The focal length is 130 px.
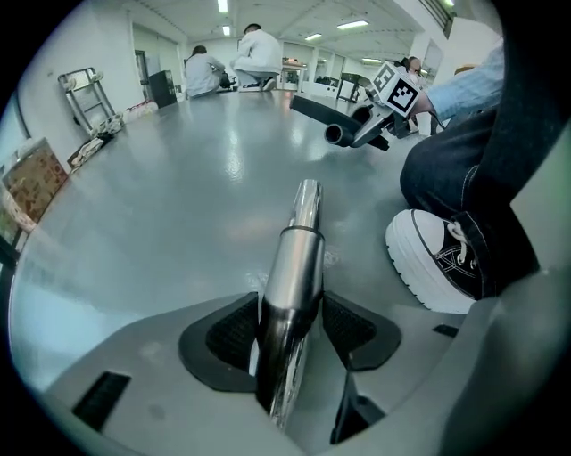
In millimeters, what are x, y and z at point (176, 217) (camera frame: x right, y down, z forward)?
(-163, -14, 160)

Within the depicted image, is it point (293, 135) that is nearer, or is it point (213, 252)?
point (213, 252)

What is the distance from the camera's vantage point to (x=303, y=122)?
1.374ft

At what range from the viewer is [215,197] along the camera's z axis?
0.18 meters

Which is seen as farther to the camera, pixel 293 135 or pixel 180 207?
pixel 293 135

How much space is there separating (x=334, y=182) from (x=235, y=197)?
6.68 inches

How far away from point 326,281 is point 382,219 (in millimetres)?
143

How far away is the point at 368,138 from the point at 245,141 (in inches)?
11.24

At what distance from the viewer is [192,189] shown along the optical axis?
0.619ft

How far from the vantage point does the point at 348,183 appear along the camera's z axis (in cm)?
23.3

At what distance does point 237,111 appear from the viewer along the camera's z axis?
1.560ft

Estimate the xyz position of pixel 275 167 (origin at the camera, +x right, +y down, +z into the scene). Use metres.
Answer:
(-0.026, -0.110, 0.235)

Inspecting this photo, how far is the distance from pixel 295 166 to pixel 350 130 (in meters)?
0.17

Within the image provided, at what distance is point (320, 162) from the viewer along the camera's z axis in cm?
26.2

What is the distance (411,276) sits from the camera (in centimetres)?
12.4

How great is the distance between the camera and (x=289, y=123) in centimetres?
39.9

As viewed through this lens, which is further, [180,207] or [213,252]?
[180,207]
